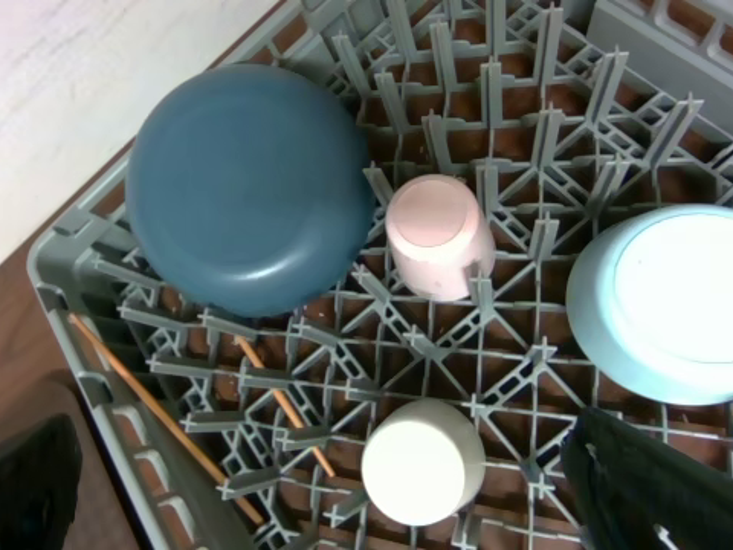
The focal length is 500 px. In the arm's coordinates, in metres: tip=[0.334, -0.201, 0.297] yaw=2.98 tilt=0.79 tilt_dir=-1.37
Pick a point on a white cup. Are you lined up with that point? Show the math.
White cup: at (422, 466)
Where the gripper would land if lowered vertically: (438, 436)
Gap right in the picture ≈ -0.011 m
Gap up in the picture ≈ -0.016 m
Picture right, in the arm's axes = (cos(yaw), sin(yaw)) = (cos(2.98), sin(2.98)) = (-0.987, 0.161)
Picture up, in the arm's axes = (-sin(yaw), cos(yaw)) = (-0.161, -0.987)
Move = gap right · picture right + gap up · picture up = -0.011 · (-0.987, 0.161) + (-0.016) · (-0.161, -0.987) = (0.013, 0.014) m
New position = tip + move = (0.334, -0.201) + (0.013, 0.014) = (0.347, -0.187) m
Length of the move = √(0.013² + 0.014²) = 0.019 m
Lined up (within 0.02 m)? 0.019 < 0.02, so yes
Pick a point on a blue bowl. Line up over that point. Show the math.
Blue bowl: at (249, 196)
Where the gripper would land if lowered vertically: (438, 436)
Gap right in the picture ≈ -0.119 m
Gap up in the picture ≈ 0.161 m
Picture right, in the arm's axes = (cos(yaw), sin(yaw)) = (cos(2.98), sin(2.98)) = (-0.987, 0.161)
Picture up, in the arm's axes = (-sin(yaw), cos(yaw)) = (-0.161, -0.987)
Move = gap right · picture right + gap up · picture up = -0.119 · (-0.987, 0.161) + 0.161 · (-0.161, -0.987) = (0.092, -0.178) m
New position = tip + move = (0.334, -0.201) + (0.092, -0.178) = (0.426, -0.379) m
Length of the move = √(0.092² + (-0.178)²) = 0.200 m
Already lined up (within 0.02 m)? 0.200 ≥ 0.02, so no
